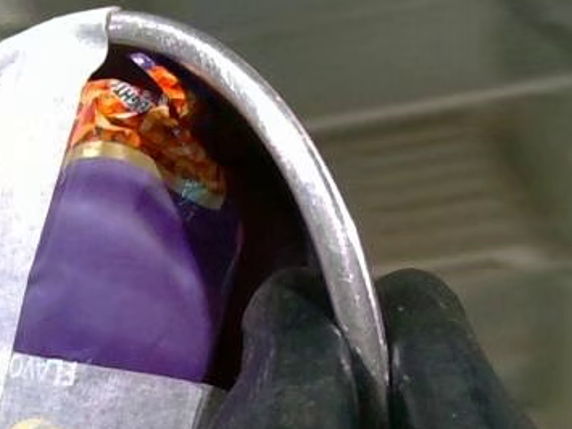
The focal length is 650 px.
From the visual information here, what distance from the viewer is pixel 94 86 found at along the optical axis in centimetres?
11.8

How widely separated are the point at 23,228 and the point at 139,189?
0.021 m

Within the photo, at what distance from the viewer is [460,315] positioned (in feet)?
0.264

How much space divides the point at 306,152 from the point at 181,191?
0.032m

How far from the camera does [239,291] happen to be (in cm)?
11.2

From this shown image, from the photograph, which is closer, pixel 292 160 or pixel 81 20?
pixel 292 160

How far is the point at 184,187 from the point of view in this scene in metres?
0.115

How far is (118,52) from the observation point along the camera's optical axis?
119mm

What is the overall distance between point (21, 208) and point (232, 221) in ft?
0.118

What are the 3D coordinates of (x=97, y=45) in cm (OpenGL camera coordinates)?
(-3.4, 3.0, -11.8)

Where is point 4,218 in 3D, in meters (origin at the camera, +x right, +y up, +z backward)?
(-0.049, -0.001, -0.112)

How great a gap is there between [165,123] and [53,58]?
0.083ft

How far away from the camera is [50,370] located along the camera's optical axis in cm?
10.2

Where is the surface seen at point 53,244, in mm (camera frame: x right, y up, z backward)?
(-38, -5, -107)

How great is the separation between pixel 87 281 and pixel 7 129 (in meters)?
0.036

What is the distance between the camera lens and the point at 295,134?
0.092 metres

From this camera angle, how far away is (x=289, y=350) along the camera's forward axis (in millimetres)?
70

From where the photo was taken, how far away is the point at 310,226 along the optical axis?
0.280 feet
